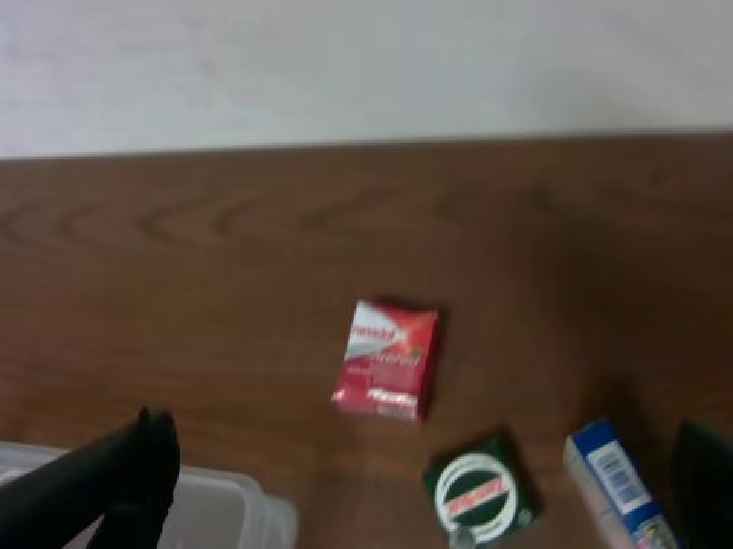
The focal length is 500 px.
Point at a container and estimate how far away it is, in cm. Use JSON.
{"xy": [225, 517], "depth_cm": 38.7}
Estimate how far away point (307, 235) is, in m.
0.509
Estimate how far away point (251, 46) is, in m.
0.457
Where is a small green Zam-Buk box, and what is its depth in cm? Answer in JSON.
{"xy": [483, 505], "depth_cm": 34.2}
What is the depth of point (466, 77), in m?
0.469
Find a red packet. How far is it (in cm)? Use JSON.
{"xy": [382, 388], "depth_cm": 38.5}
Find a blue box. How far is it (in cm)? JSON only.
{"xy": [629, 517], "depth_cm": 26.0}
